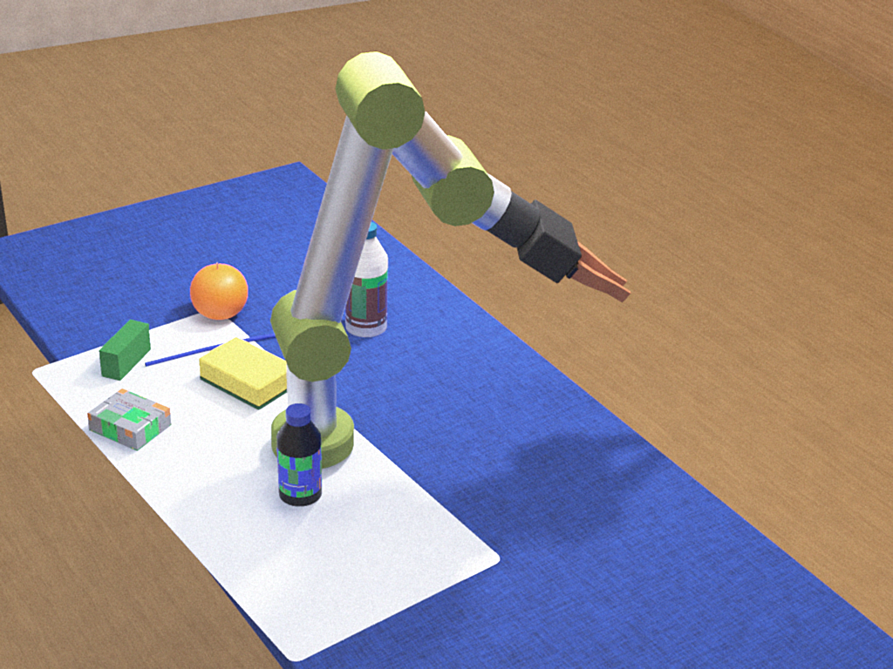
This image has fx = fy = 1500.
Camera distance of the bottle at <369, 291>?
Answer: 2.13m
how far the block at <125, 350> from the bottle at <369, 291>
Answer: 0.35m
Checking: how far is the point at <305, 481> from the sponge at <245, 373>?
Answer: 0.25m
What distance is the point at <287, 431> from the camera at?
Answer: 1.80m
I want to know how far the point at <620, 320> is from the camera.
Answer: 3.82m
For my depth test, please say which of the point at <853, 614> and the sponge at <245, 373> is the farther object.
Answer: the sponge at <245, 373>
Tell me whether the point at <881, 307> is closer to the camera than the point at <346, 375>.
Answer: no
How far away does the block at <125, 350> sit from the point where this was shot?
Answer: 2.05m
